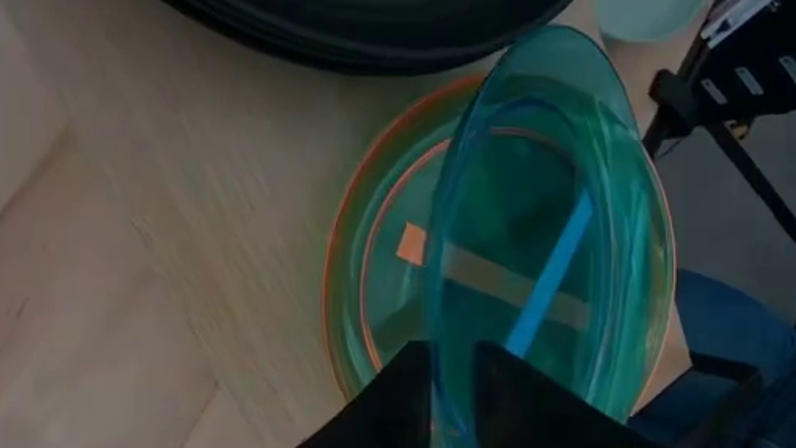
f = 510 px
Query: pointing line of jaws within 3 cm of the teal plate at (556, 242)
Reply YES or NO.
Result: NO
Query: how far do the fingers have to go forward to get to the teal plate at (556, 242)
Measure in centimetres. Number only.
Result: 9.2
